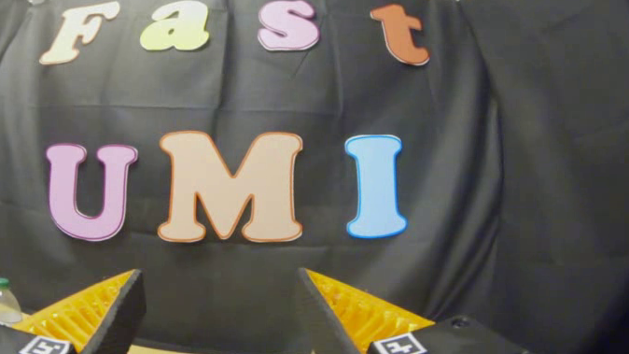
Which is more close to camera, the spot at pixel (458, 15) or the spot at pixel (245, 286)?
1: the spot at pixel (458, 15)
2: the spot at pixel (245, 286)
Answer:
2
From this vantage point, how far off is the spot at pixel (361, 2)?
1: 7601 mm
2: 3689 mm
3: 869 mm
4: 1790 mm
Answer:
3
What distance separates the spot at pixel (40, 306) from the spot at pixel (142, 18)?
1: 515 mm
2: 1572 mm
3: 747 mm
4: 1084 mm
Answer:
4
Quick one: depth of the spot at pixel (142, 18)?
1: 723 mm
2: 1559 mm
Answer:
1
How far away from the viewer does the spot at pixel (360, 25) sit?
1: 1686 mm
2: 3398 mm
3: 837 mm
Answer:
3
